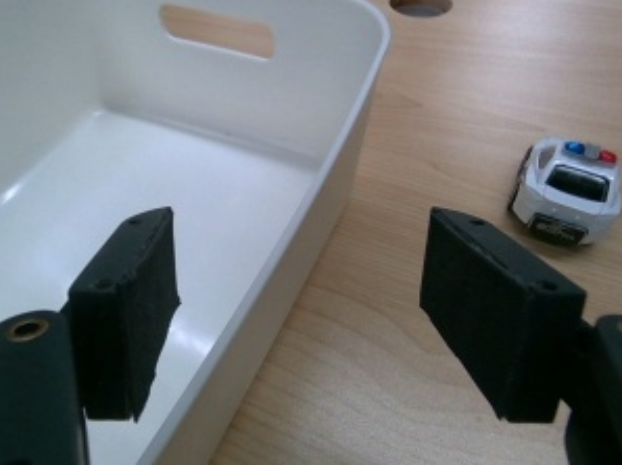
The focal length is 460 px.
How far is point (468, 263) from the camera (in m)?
0.084
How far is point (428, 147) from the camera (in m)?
0.265
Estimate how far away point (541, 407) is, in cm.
7.3
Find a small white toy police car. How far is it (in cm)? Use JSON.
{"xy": [566, 201], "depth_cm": 19.9}
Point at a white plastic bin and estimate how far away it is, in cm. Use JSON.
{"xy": [34, 119], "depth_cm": 27.0}
